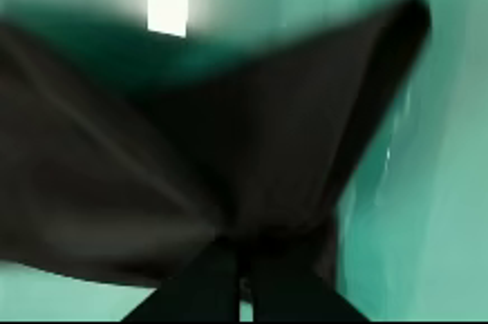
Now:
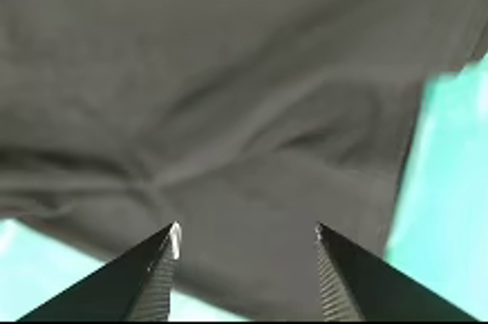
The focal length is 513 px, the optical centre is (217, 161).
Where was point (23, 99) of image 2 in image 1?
out of view
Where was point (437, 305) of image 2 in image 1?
on the gripper
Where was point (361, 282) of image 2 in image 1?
on the gripper
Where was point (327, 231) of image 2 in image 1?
on the gripper
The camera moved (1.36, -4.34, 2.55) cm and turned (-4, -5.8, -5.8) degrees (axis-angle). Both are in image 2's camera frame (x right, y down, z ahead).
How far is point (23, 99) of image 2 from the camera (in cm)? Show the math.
Same point in image 1: out of view, so can't triangulate
Depth by eye ≈ 41.1 cm
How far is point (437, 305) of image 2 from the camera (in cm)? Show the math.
Same point in image 1: it moves with the camera, so can't triangulate
Depth by eye ≈ 10.7 cm
